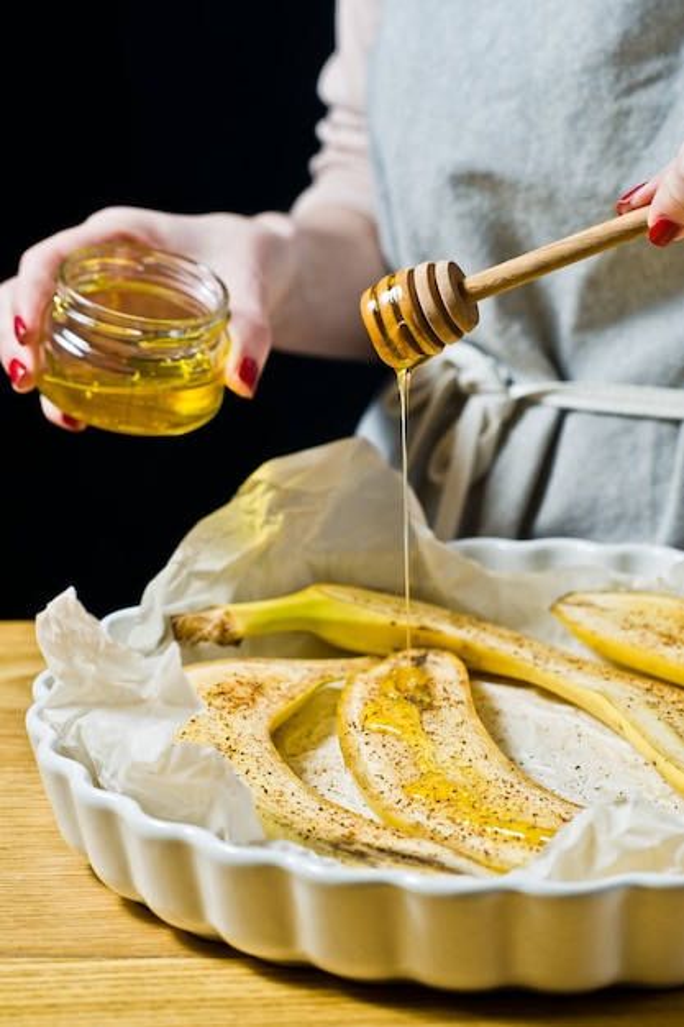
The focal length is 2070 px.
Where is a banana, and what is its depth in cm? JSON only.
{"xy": [278, 785], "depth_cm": 70.2}
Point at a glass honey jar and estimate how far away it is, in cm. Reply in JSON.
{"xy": [135, 340], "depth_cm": 80.2}
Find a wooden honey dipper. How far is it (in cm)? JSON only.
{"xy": [456, 296], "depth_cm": 70.6}
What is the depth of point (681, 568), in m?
0.859
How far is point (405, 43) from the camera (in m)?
0.932
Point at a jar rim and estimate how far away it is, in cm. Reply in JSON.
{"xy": [148, 269], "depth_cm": 85.9}
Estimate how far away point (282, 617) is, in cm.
84.2
